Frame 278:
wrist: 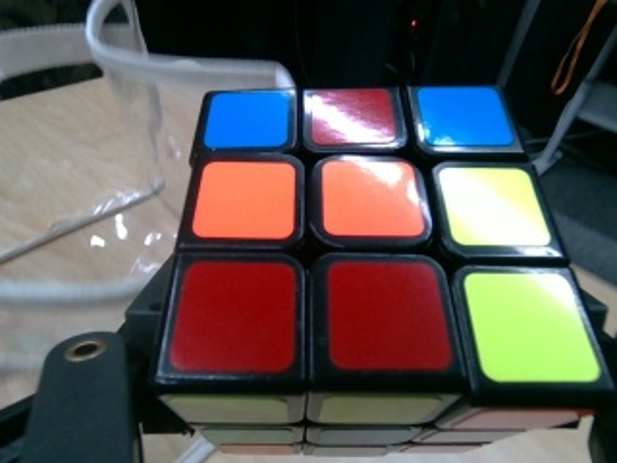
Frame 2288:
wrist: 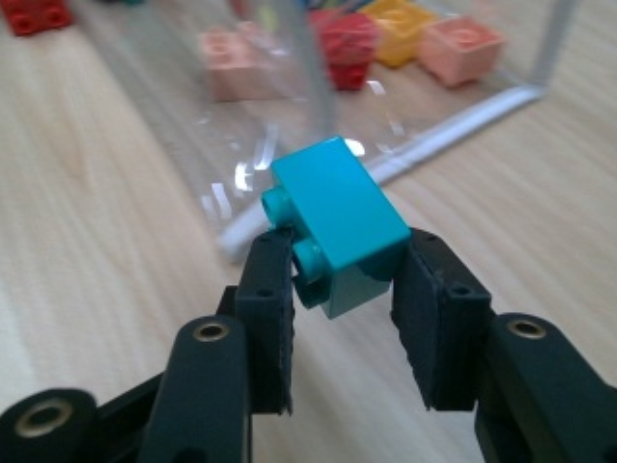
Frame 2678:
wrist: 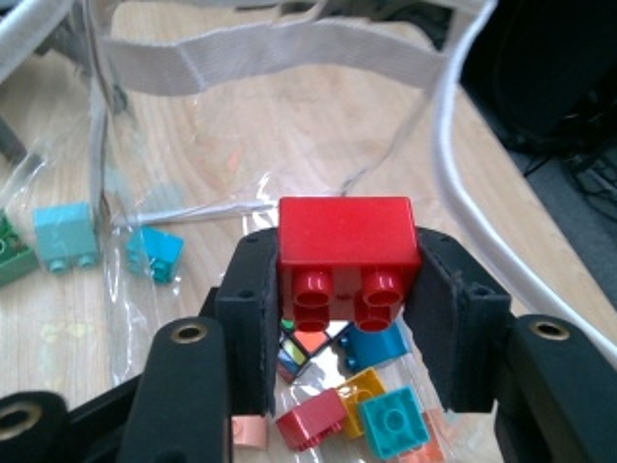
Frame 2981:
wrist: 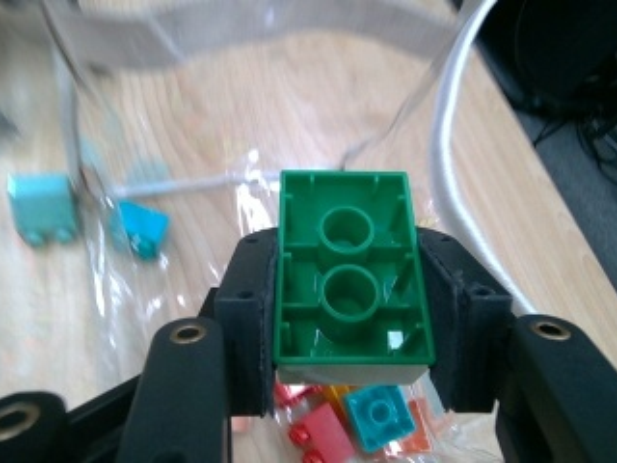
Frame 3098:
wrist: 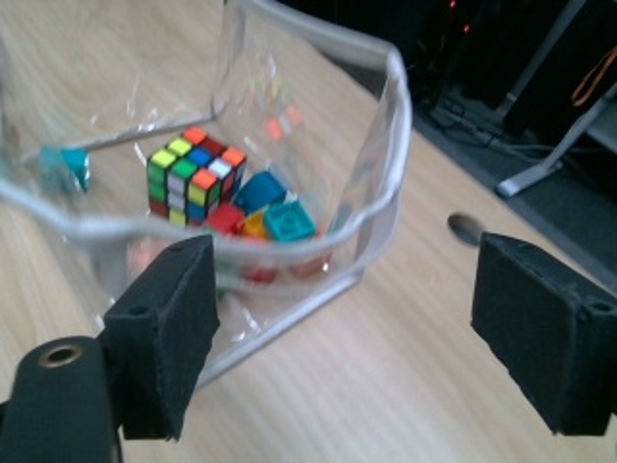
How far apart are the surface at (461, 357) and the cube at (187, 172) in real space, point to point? approx. 26.5 centimetres
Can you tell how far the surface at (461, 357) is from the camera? approx. 34.5 centimetres
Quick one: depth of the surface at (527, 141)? approx. 203.9 centimetres
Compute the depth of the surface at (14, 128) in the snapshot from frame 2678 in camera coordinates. approx. 32.4 centimetres
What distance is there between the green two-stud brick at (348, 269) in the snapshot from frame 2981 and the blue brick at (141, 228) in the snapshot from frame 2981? approx. 20.0 centimetres
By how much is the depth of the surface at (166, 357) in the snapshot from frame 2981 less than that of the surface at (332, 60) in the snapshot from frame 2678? 17.1 centimetres
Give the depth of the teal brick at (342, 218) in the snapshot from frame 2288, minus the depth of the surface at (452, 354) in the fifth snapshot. -25.6 centimetres
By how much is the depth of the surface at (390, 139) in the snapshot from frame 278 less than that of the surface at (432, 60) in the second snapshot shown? 14.6 centimetres
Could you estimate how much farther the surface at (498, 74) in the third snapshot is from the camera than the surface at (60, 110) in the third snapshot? approx. 118.9 centimetres
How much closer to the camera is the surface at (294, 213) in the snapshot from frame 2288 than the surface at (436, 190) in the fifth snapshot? 39.5 centimetres
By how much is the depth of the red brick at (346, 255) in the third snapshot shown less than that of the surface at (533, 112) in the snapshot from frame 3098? 188.4 centimetres
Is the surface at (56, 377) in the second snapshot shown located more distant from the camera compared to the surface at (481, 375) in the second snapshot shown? yes
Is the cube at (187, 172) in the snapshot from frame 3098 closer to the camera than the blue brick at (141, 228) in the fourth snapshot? no
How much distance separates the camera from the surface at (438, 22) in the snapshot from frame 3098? approx. 179.5 centimetres
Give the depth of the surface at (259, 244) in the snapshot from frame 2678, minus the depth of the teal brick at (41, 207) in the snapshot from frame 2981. -15.5 centimetres
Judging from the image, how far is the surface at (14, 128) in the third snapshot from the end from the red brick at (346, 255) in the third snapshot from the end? approx. 34.3 centimetres
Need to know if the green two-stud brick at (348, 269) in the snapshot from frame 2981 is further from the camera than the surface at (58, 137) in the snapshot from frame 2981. no
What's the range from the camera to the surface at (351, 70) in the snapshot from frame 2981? approx. 42.1 centimetres
